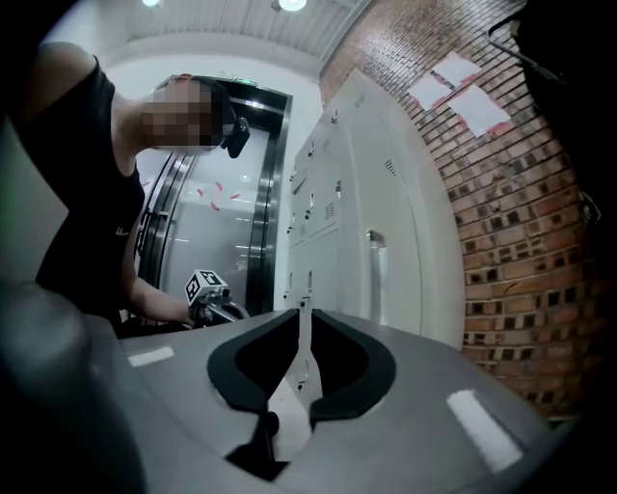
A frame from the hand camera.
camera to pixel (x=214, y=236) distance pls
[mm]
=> Approx. 1096 mm.
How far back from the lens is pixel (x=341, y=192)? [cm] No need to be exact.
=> Approx. 58 cm.
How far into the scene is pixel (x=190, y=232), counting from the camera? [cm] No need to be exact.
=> Approx. 101 cm.
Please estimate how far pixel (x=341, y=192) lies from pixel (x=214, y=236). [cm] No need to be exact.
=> Approx. 108 cm.
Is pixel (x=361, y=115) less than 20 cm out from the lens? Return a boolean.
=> False
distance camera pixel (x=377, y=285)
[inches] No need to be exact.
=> Approx. 15 in.
